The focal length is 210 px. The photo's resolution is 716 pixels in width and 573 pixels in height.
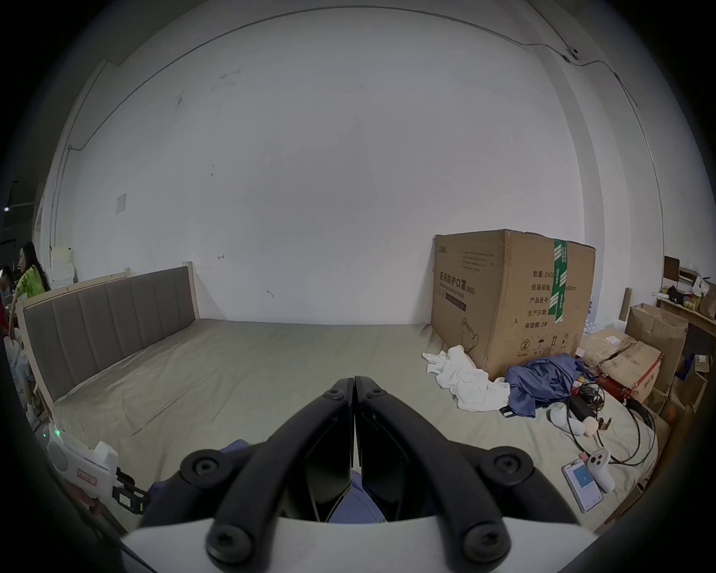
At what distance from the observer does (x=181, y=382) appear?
507 millimetres

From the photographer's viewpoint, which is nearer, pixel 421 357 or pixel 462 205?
pixel 421 357

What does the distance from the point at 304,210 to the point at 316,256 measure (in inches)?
10.06

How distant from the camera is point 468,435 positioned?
37.6cm

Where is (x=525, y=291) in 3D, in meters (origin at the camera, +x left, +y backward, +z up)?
(-0.495, -0.500, -0.013)

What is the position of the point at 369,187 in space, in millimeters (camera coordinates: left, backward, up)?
(-61, -1027, 517)

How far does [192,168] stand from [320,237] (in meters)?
1.062

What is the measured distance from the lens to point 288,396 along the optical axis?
1.781ft

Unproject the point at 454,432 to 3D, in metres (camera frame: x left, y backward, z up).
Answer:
(-0.229, -0.395, -0.347)

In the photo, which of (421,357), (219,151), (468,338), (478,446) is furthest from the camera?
(219,151)

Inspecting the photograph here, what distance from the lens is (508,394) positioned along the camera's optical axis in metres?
0.446

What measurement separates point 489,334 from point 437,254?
1.883 ft

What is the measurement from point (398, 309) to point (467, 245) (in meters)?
0.553

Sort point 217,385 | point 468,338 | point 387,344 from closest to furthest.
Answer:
1. point 217,385
2. point 468,338
3. point 387,344

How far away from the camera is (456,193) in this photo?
1015 mm

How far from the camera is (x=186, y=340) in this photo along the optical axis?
81.9 centimetres

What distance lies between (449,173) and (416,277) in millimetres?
617

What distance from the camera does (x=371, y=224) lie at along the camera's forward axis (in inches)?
41.96

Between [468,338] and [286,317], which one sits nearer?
[468,338]

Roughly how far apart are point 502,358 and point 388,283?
69.4 cm

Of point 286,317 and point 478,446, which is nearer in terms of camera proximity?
point 478,446

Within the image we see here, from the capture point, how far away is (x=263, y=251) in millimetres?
1102

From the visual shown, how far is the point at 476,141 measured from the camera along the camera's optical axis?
937 millimetres
